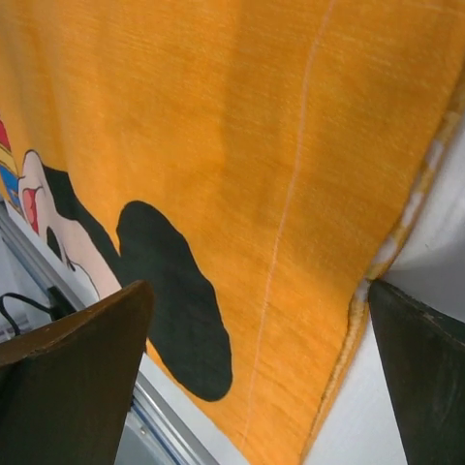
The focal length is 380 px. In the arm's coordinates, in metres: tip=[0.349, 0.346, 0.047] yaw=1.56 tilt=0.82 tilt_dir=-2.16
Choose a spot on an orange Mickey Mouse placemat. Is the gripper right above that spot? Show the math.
Orange Mickey Mouse placemat: at (226, 152)
Going straight down, the gripper lands at: (300, 263)
Offset right in the image ~ -0.043 m
Offset up in the image ~ 0.042 m
Image right, in the arm's axes = (cos(yaw), sin(yaw)) = (cos(1.56), sin(1.56)) = (0.011, 1.000)
Image up, in the arm's axes = (-sin(yaw), cos(yaw)) = (-1.000, 0.011)
Move = offset right * image right + offset up * image up = -0.043 * (0.011, 1.000) + 0.042 * (-1.000, 0.011) = (-0.042, -0.043) m
New position = tip + move = (0.349, 0.346) + (-0.042, -0.043) = (0.307, 0.303) m
Distance to move = sqrt((-0.042)**2 + (-0.043)**2) = 0.060 m
Lined up (within 0.02 m)? 0.060 >= 0.02, so no
